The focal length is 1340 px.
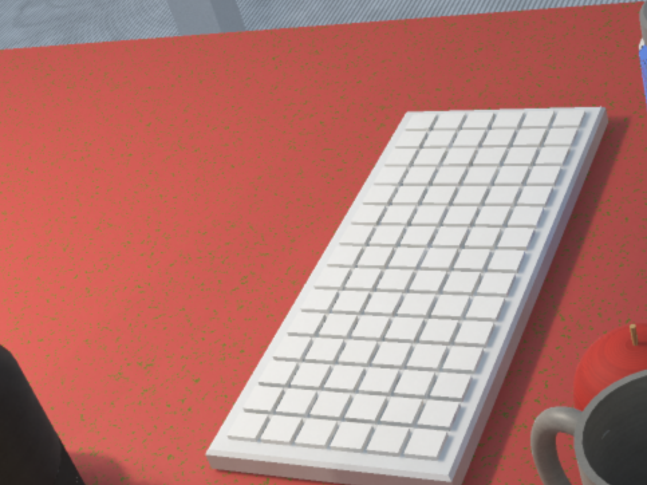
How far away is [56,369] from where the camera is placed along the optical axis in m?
0.768

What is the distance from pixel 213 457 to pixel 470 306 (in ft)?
0.495

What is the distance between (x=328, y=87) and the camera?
94.5cm

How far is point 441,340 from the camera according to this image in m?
0.668

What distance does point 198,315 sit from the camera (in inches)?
30.37

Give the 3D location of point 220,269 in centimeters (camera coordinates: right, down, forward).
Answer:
(-6.2, 1.6, 80.2)

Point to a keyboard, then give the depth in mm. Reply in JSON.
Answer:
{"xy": [415, 304], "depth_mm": 697}

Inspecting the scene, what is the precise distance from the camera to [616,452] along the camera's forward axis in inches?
19.79

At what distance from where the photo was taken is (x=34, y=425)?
451mm

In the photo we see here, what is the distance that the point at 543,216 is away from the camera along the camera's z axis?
2.403 ft

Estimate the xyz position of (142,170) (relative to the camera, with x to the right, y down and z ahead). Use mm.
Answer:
(-125, -49, 924)

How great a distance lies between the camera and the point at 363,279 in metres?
0.727
